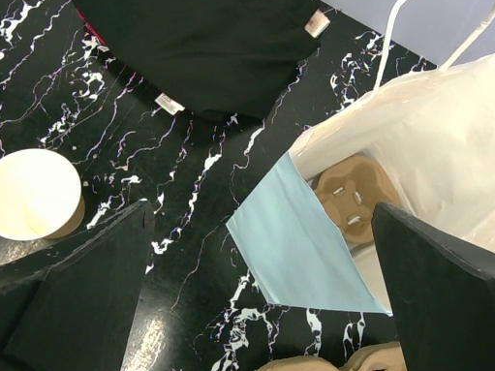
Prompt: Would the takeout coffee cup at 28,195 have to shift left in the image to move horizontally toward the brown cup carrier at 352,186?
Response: No.

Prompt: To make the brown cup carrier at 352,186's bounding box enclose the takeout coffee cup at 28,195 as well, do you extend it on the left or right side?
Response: Left.

